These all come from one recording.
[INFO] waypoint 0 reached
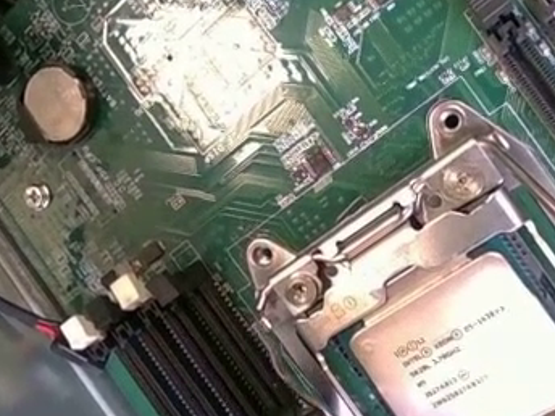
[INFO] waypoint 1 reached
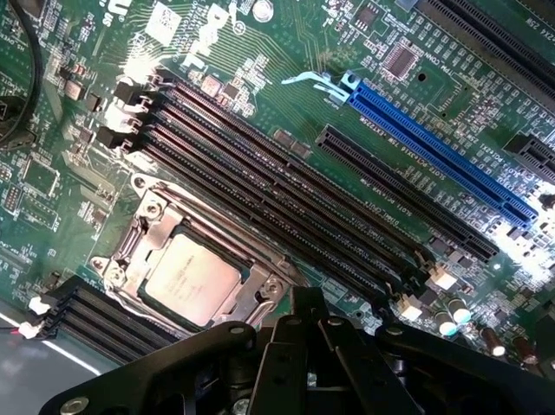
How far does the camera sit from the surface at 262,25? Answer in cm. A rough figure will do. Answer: 13 cm.
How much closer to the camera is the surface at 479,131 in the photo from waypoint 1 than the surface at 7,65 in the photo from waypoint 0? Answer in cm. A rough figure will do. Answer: 4 cm.
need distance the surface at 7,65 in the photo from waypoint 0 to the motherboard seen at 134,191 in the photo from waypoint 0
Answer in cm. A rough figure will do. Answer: 5 cm.
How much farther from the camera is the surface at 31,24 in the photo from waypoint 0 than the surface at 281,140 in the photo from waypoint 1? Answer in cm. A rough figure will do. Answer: 3 cm.
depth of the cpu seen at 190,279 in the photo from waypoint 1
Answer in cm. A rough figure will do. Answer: 17 cm.
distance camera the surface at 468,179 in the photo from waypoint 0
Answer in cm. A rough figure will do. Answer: 14 cm.
